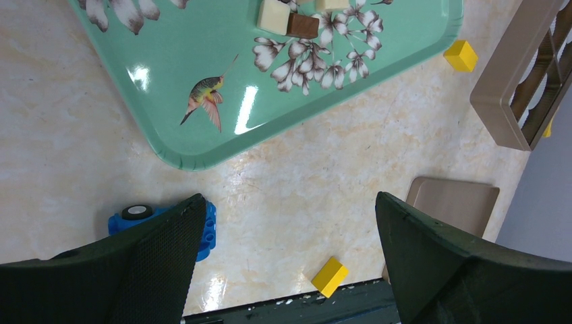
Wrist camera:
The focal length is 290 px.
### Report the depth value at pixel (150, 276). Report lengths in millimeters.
90 millimeters.

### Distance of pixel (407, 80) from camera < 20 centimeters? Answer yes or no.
No.

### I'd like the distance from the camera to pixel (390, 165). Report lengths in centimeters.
45.2 centimeters.

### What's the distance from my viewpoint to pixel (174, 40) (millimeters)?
246 millimeters.

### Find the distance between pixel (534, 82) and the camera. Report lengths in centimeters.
54.4 centimeters.

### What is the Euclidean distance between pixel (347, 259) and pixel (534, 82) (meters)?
0.487 meters.

